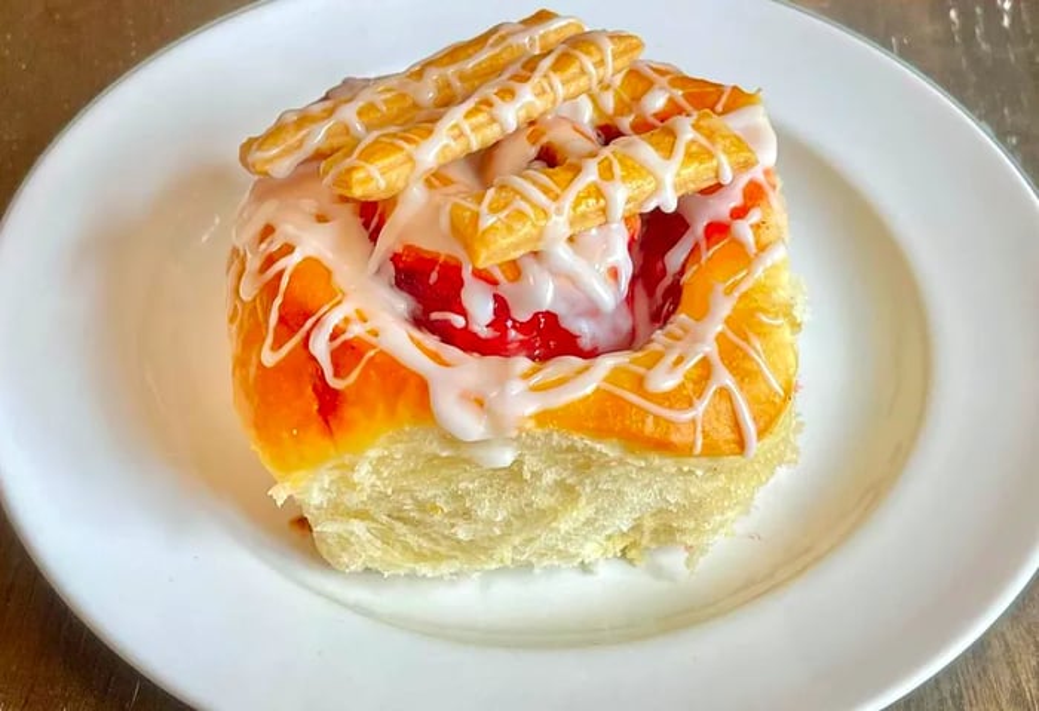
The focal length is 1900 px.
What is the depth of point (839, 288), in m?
0.408
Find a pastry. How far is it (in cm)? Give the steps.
Position in the image: (517, 309)
Edges: (232, 376), (784, 242)
Span in pixels = √((784 − 232)² + (376 − 242)²) = 568 px
Real span ≈ 10.2 cm
Depth = focal length × real span ÷ span in pixels = 1900 × 10.2 ÷ 568 = 34.1 cm
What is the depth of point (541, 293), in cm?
33.7
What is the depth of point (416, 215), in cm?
33.9
